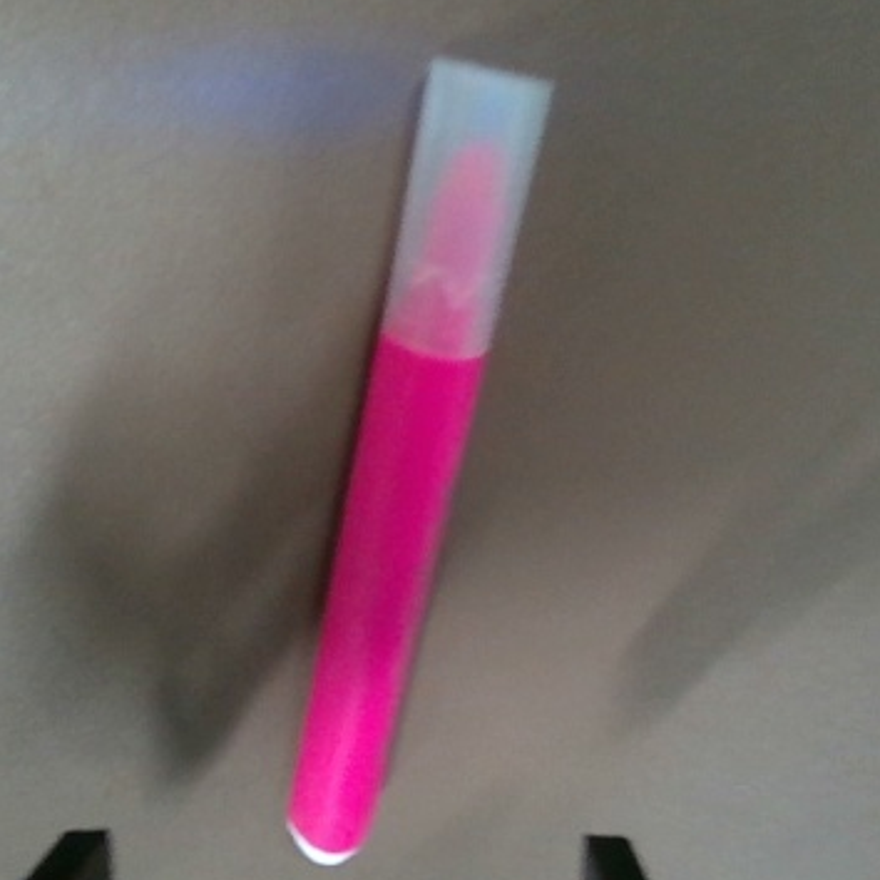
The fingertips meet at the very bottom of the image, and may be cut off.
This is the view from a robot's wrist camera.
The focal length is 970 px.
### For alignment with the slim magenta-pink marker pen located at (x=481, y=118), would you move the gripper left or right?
Right

